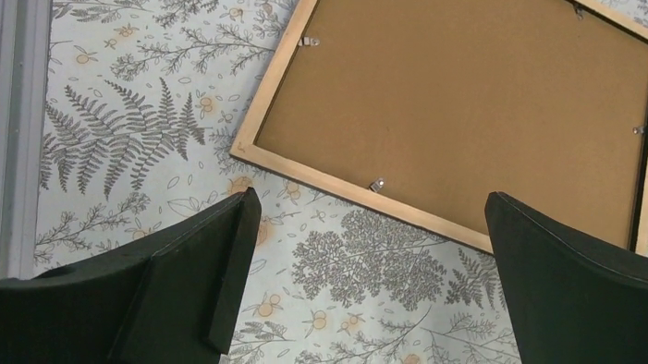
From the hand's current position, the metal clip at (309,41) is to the left.
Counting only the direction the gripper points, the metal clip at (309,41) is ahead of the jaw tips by 9.6 inches.
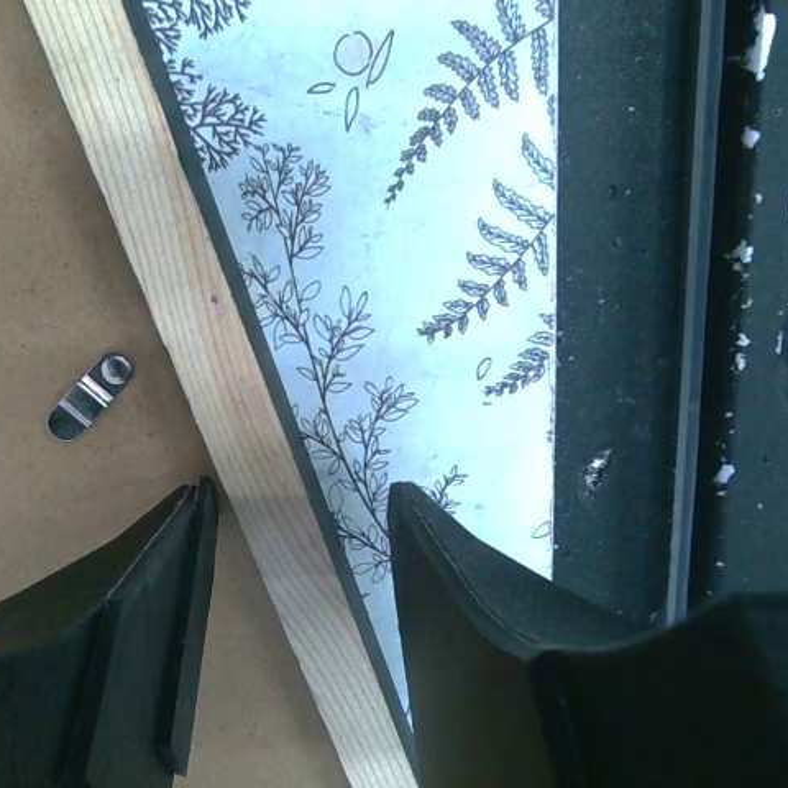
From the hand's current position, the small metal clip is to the left.
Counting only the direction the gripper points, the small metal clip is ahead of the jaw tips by 0.5 inches.
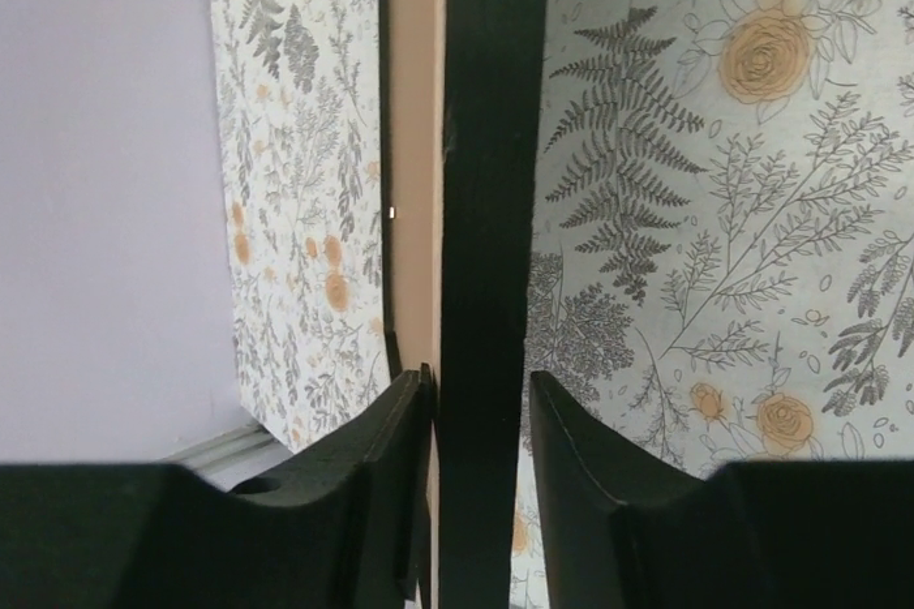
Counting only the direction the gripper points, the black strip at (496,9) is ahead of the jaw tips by 1.2 inches.
